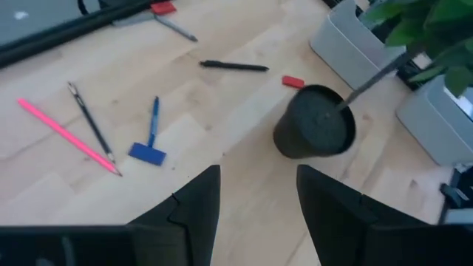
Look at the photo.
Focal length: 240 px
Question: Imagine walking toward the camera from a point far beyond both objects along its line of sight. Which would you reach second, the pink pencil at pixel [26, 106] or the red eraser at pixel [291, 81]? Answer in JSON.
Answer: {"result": "the pink pencil"}

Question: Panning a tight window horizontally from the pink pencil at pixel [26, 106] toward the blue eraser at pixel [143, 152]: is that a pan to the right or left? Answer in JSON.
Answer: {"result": "right"}

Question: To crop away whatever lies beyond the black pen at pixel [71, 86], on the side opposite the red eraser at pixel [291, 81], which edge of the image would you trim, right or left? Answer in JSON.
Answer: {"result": "left"}

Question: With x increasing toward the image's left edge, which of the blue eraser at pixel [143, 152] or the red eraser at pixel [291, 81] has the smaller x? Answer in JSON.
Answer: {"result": "the red eraser"}

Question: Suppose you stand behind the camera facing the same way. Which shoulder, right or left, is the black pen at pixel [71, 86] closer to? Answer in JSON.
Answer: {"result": "left"}

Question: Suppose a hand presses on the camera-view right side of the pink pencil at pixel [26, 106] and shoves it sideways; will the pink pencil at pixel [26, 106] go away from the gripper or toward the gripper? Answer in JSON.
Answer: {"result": "away from the gripper"}

